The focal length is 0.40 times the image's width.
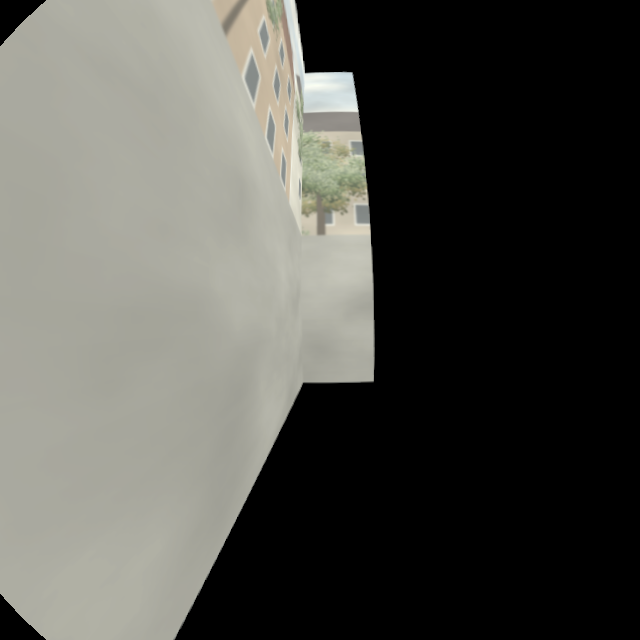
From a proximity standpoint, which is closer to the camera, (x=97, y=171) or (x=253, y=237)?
(x=97, y=171)

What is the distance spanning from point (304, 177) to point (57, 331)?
2.751 meters

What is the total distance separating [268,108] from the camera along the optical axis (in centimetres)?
94.4

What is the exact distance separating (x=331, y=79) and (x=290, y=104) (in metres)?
1.906

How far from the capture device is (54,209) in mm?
143

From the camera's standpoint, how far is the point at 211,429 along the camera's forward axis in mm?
531

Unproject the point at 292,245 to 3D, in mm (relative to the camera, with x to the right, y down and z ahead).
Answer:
(-208, -564, 1858)

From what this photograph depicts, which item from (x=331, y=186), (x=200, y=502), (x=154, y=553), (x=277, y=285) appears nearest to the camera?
(x=154, y=553)

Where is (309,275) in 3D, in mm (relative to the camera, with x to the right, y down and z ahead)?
(-102, -431, 2430)

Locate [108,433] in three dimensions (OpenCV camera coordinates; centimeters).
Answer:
(-27.5, 14.8, 22.6)

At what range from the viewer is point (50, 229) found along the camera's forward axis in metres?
0.144

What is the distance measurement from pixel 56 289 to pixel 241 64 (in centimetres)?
93.9

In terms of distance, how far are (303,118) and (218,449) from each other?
3.396m

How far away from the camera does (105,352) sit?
0.797 ft

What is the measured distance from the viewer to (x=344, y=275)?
7.919ft

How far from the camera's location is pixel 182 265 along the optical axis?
0.439m

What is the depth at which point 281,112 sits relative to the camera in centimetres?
123.9

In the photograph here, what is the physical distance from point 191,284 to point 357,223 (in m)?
2.225

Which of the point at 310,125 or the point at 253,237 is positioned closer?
the point at 253,237

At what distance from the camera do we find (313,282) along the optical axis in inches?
95.57

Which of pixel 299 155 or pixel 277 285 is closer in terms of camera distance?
pixel 277 285

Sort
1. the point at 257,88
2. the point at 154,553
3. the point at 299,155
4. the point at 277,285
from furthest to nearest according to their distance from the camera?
1. the point at 299,155
2. the point at 277,285
3. the point at 257,88
4. the point at 154,553

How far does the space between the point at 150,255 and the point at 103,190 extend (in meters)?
0.140
